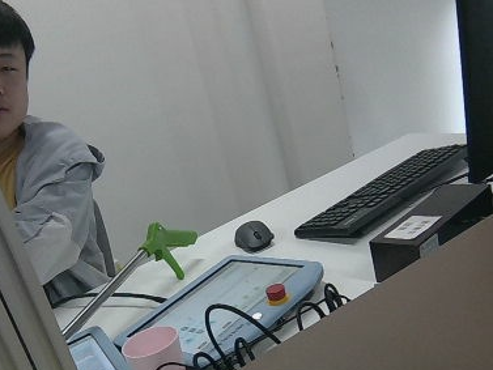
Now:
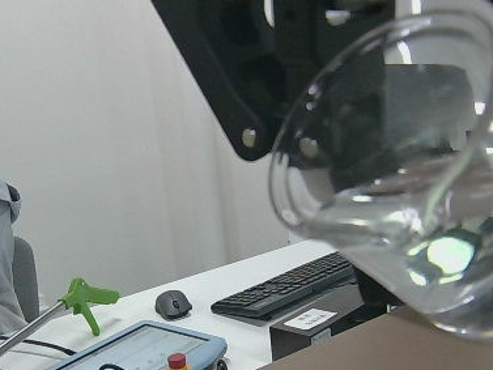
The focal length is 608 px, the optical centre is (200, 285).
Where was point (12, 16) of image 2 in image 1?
out of view
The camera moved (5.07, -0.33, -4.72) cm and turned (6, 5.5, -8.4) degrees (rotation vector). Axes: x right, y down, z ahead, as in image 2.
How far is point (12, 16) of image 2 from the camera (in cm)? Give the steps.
Match in image 1: out of view, so can't triangulate
Estimated depth ≈ 233.3 cm
